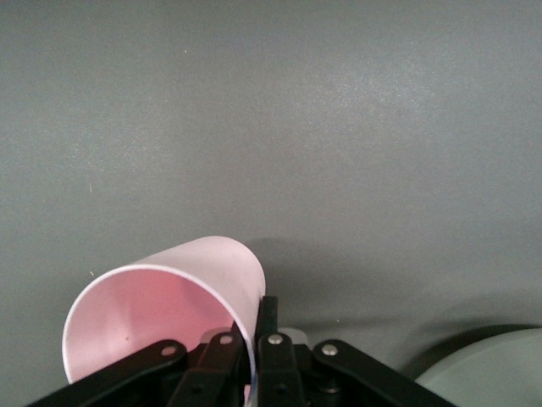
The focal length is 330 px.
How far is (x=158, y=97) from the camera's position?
0.227 meters

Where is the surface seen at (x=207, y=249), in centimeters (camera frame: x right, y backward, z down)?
(-3.4, -17.0, 2.3)

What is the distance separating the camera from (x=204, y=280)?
125 mm

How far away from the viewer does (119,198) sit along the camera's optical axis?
0.760 feet

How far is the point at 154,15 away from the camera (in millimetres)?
225

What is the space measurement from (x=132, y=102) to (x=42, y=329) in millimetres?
179

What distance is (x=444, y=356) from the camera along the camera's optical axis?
224mm

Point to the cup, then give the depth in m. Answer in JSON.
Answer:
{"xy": [169, 292], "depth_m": 0.195}

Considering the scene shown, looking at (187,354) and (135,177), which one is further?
(135,177)

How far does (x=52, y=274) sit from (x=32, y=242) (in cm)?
2.7

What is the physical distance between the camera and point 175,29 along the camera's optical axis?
8.84 inches

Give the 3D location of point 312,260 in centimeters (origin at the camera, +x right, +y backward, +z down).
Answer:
(2.7, -22.6, 3.9)

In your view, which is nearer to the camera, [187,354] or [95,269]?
[187,354]

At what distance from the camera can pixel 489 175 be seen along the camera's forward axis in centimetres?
21.7

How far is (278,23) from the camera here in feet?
0.724

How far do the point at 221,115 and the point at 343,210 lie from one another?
106 mm

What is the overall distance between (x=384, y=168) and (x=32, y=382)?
299 mm
